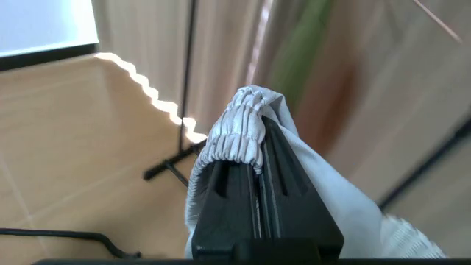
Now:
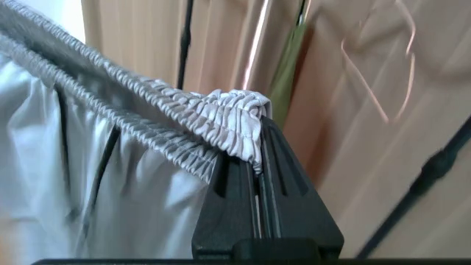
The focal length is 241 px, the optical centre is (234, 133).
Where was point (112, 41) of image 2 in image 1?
out of view
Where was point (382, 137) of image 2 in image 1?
[420, 77]
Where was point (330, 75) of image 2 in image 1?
[366, 5]
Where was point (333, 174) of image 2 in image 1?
[358, 120]
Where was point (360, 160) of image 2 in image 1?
[390, 105]
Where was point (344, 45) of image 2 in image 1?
out of view
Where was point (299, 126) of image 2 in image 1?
[324, 69]
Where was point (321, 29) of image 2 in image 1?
out of view
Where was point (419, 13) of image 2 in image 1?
out of view
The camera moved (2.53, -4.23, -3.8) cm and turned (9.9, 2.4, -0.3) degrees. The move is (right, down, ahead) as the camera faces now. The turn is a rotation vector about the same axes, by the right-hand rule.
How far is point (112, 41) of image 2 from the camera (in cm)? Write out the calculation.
Same point in image 1: out of view, so can't triangulate
Estimated depth ≈ 117.1 cm
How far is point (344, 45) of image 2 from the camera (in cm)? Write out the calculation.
Same point in image 1: out of view, so can't triangulate
Estimated depth ≈ 61.7 cm
